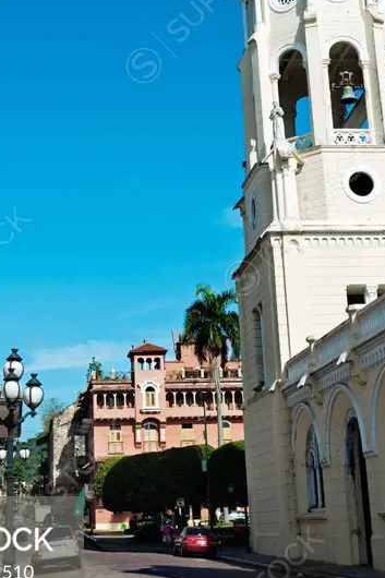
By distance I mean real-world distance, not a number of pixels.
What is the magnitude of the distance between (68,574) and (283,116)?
63.5ft

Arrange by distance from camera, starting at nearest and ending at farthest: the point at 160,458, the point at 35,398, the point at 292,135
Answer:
1. the point at 35,398
2. the point at 292,135
3. the point at 160,458

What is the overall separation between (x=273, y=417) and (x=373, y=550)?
33.5 feet

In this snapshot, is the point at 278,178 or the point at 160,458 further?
the point at 160,458

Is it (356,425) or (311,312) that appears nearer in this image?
(356,425)

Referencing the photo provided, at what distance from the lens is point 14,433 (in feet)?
56.6

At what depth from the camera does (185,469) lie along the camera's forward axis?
62.5m

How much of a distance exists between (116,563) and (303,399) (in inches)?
384

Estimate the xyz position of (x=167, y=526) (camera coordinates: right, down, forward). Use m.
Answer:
(-1.35, 12.35, 53.28)

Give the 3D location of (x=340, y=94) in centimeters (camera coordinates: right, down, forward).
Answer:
(634, -831, 4218)

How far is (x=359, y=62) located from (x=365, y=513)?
19.7 metres

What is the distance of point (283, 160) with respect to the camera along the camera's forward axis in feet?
124

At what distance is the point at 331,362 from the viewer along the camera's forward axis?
28880 mm

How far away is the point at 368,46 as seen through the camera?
130 feet

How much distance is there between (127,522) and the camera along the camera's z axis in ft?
259

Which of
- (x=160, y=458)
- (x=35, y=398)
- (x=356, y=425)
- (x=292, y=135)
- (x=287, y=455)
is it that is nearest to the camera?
(x=35, y=398)

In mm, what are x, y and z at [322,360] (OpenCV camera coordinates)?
(3909, 2128, 30581)

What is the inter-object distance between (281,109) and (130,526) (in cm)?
4308

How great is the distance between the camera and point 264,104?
1574 inches

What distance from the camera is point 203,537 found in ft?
130

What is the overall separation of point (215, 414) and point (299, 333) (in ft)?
152

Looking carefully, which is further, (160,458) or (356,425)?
(160,458)

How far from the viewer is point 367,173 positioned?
124 ft
